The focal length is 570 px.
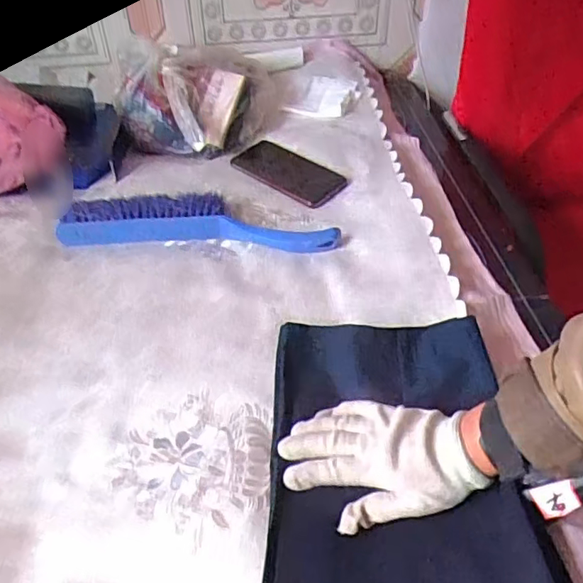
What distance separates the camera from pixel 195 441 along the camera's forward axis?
495mm

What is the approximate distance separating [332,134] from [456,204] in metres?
0.230

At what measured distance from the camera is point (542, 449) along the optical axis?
0.367m

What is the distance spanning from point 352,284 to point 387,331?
3.74 inches

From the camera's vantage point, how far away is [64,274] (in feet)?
2.228

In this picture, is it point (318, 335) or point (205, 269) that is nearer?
point (318, 335)

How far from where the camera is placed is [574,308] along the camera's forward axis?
1149 mm

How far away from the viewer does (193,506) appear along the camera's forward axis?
0.451 m

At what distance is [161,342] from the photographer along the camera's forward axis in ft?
1.924

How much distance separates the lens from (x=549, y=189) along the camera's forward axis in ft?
3.682

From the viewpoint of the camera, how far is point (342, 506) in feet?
1.469

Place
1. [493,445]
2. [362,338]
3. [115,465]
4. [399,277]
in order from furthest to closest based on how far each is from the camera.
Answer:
[399,277] > [362,338] > [115,465] > [493,445]

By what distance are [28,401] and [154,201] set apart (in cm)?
30.4

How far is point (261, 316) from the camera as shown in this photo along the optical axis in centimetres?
61.7

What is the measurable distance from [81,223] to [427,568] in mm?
549

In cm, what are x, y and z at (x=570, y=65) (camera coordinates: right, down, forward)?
(42.3, -34.2, 85.6)

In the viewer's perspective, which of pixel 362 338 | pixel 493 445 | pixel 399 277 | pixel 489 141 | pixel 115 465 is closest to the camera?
pixel 493 445

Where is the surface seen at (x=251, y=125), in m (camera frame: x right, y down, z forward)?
(-0.063, -0.263, 0.892)

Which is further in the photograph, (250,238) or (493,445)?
(250,238)

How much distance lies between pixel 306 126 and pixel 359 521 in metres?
0.657

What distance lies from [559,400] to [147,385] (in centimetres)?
36.0

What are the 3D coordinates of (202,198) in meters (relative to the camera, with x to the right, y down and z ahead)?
(-0.116, -0.121, 0.736)
